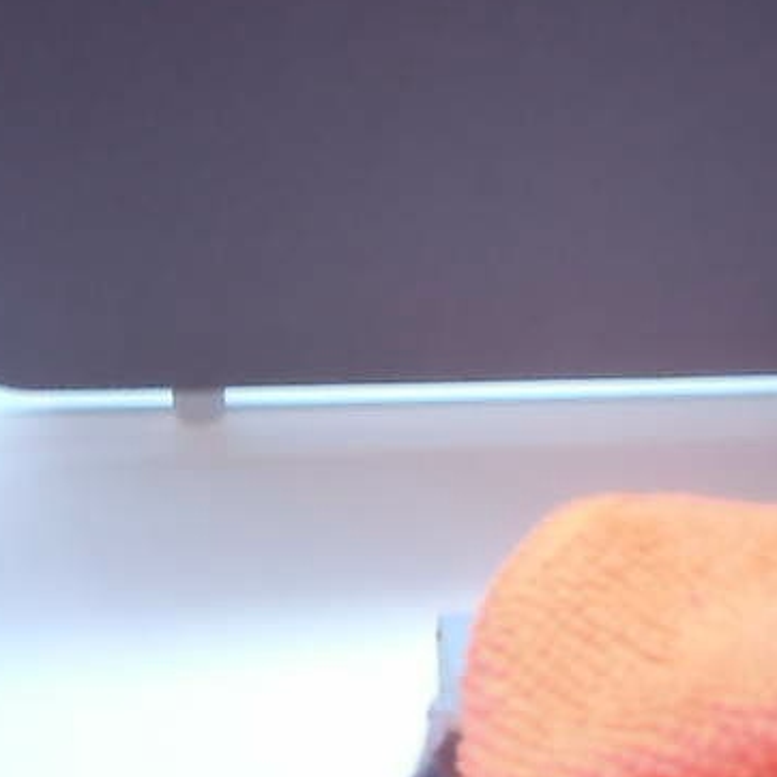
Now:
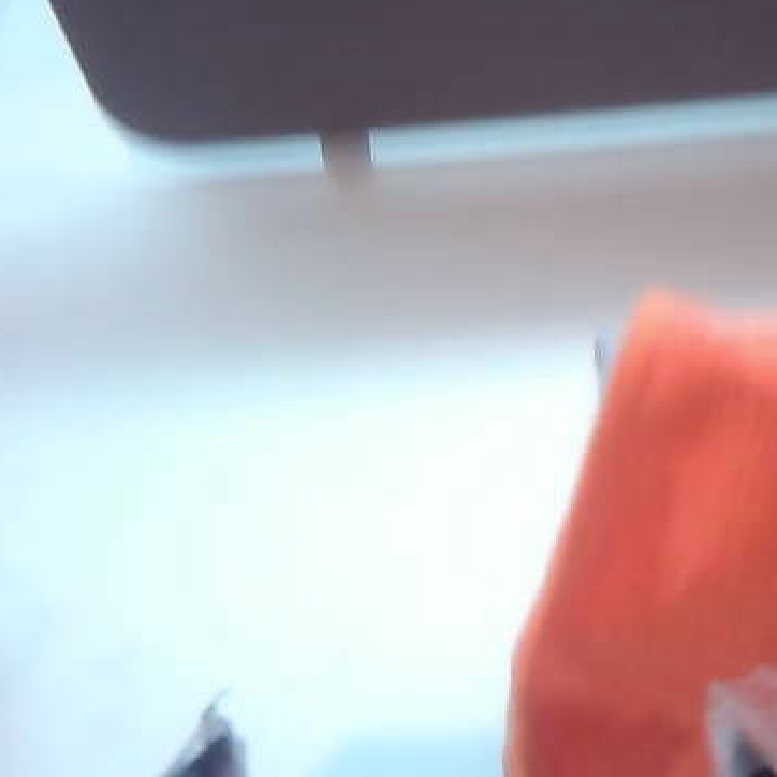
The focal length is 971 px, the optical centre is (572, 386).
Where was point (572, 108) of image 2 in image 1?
[433, 377]
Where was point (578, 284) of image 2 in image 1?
[424, 555]
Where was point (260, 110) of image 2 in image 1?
[111, 358]
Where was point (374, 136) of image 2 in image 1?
[229, 389]
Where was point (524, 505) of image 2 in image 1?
out of view
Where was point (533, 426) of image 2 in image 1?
[360, 714]
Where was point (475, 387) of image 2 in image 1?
[302, 666]
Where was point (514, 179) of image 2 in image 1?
[370, 439]
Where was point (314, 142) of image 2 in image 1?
[165, 392]
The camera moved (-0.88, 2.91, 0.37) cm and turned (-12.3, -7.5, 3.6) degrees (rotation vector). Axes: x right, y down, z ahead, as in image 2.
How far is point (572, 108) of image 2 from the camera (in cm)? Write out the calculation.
Same point in image 1: (433, 377)
Lens distortion: small
With the camera's turn undone = (433, 377) rotated by (12.3, 7.5, -3.6) degrees = (553, 171)
Shift in y = 171 - 108 = 63 px
Pixels from centre = 171 - 386 = -215 px
Depth = (focal length * move down - pixels from centre * move ahead) / shift = (971 * 2.91 - (-215) * 0.37) / 63 = (2825.61 - (-79.55)) / 63 = 2905.16 / 63 = 46.1 cm
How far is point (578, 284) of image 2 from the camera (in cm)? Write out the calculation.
Same point in image 1: (424, 555)
Lens distortion: small
With the camera's turn undone = (424, 555) rotated by (12.3, 7.5, -3.6) degrees = (558, 349)
Shift in y = 349 - 284 = 65 px
Pixels from centre = 349 - 386 = -37 px
Depth = (focal length * move down - pixels from centre * move ahead) / shift = (971 * 2.91 - (-37) * 0.37) / 65 = (2825.61 - (-13.69)) / 65 = 2839.3 / 65 = 43.7 cm
